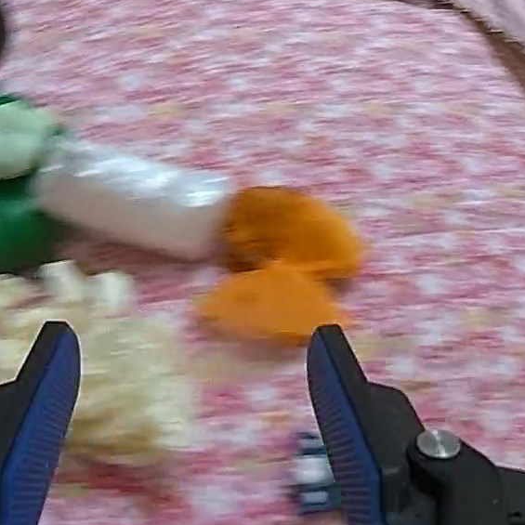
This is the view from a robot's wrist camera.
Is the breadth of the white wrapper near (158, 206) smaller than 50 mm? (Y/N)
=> Y
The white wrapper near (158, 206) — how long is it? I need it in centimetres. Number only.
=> 7.2
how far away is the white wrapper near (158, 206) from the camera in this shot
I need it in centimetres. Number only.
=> 20.9
